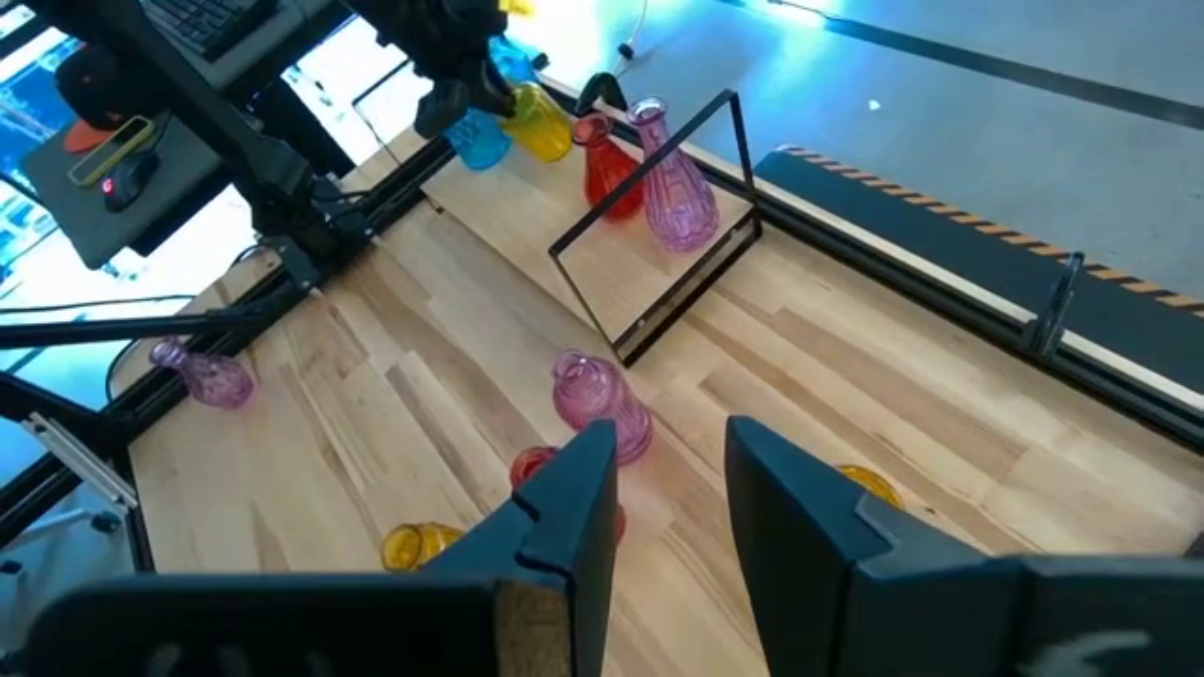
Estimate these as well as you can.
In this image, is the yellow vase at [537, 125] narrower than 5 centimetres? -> No.
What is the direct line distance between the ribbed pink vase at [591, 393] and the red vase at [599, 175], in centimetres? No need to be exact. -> 25 centimetres.
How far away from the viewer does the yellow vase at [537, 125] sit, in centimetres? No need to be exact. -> 66 centimetres.
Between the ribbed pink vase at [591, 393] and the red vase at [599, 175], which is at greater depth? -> The red vase.
